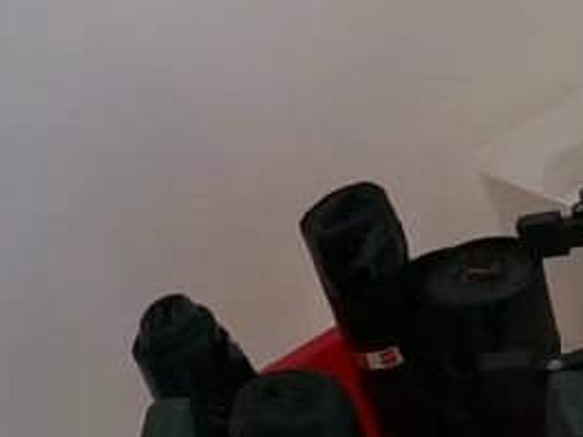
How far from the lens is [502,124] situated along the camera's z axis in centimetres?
62.7

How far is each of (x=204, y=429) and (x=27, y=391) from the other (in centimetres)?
18.8

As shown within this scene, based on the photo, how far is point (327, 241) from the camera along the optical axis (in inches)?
15.53

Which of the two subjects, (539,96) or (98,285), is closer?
(98,285)

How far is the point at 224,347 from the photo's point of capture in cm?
37.2

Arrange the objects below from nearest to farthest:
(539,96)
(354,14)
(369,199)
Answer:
(369,199), (354,14), (539,96)

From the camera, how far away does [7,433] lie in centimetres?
52.5

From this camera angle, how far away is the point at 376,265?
39.3 cm

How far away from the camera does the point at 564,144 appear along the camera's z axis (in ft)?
1.85

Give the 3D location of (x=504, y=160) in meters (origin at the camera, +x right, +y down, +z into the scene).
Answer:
(0.135, -0.037, 0.545)

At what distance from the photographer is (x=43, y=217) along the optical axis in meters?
0.50

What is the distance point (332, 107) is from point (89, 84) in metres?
0.16

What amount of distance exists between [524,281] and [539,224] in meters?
0.04

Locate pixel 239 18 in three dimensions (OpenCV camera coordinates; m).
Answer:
(-0.031, -0.121, 0.519)

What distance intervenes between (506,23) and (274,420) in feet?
1.35

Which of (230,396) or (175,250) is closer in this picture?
(230,396)

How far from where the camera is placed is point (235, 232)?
21.90 inches

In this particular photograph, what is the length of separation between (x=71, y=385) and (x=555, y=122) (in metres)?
0.34

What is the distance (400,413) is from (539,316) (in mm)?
136

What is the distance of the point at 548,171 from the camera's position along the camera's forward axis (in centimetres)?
56.1

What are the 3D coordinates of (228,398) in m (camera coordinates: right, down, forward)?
(-0.026, 0.074, 0.373)

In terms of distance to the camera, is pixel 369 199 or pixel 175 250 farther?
pixel 175 250

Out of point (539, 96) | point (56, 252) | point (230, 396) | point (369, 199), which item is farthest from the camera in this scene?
point (539, 96)
